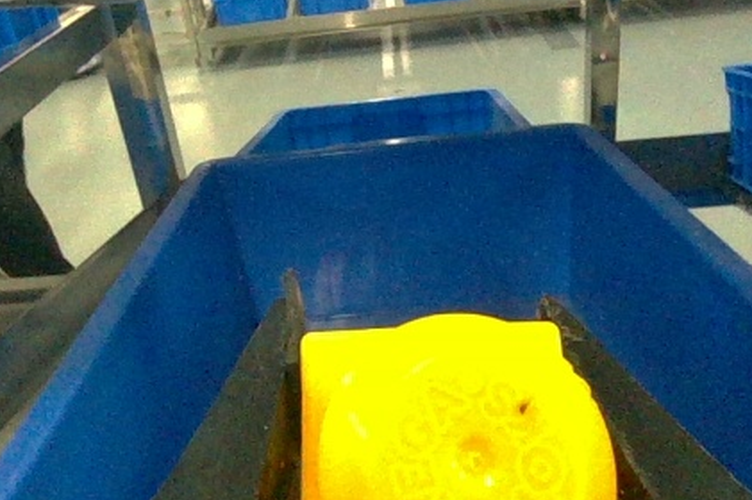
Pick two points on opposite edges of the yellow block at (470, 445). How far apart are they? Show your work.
Physical size ≈ 3.1 cm
Edges: (302, 445), (611, 445)
Size in the image = 611 − 302 = 309 px
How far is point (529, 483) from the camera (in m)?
0.068
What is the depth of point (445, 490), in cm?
6.3
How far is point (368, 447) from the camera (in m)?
0.067
